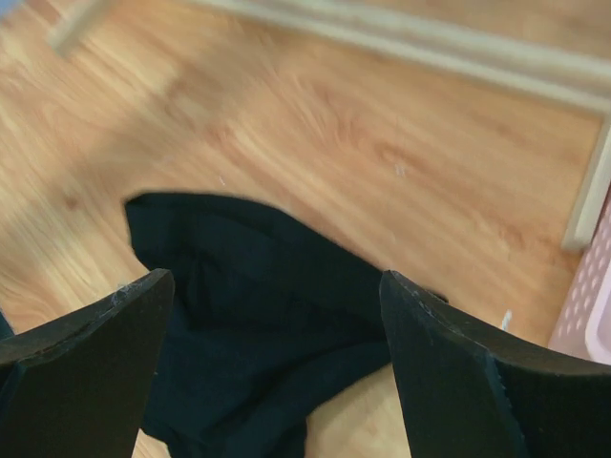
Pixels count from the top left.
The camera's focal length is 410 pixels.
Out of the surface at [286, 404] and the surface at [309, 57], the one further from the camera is the surface at [309, 57].
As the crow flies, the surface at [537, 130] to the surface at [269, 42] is 29 centimeters.
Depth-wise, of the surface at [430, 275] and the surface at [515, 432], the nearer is the surface at [515, 432].
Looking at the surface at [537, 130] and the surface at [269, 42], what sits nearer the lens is the surface at [537, 130].
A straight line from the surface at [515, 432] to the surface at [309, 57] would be 44 centimeters long.
